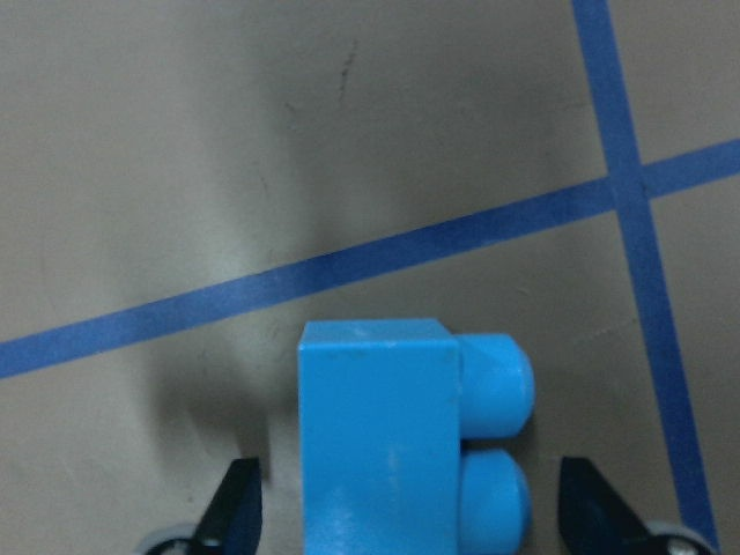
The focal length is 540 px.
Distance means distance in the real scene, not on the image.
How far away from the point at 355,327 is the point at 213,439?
0.056 meters

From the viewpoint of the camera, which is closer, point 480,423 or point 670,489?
point 480,423

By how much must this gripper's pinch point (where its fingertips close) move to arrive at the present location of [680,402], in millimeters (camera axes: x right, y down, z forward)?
(80, -20, 1)

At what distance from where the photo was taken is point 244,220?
0.150 m

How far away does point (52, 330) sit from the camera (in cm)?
15.1

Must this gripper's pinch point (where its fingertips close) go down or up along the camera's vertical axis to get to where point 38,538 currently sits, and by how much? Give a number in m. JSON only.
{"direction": "down", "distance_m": 0.019}

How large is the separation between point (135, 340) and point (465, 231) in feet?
0.323

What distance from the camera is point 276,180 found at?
149 millimetres

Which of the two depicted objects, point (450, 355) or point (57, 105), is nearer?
point (450, 355)

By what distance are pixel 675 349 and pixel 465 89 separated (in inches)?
3.87

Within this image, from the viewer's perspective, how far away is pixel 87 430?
6.06 inches

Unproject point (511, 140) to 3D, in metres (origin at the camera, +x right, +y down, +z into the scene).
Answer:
(0.039, -0.039, 0.151)

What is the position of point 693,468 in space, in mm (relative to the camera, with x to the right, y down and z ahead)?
(98, 58, 163)

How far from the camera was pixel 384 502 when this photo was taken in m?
0.127

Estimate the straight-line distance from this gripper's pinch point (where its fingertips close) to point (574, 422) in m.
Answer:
0.050

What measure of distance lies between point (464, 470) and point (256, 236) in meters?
0.084

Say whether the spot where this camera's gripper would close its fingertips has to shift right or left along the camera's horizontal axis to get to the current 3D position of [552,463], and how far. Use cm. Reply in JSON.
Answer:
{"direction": "right", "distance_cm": 4.2}

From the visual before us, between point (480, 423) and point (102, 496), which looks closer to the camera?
point (480, 423)

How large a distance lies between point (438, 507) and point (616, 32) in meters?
0.136

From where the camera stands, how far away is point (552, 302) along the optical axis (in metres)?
0.156

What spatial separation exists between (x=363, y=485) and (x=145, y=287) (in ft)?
0.266

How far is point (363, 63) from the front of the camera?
147 mm

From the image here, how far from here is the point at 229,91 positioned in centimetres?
14.7

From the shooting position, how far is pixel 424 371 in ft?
0.409

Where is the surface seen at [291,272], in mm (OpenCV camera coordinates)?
(-23, -2, 152)
